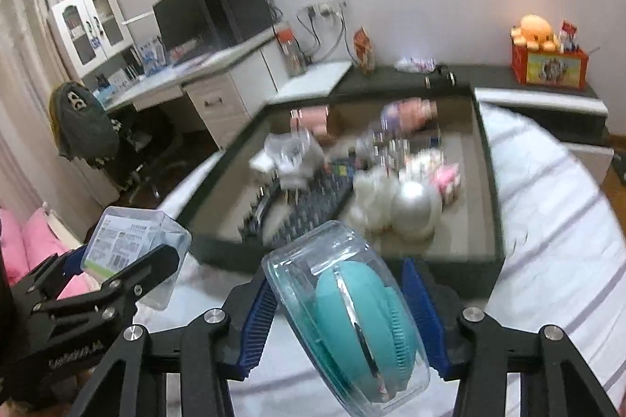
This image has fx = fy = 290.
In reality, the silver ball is thirty-eight millimetres wide.
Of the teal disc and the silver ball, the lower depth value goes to the teal disc.
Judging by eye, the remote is two hundred seventy-one millimetres from the camera.
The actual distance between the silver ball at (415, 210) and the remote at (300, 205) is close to one hundred twelve millimetres.
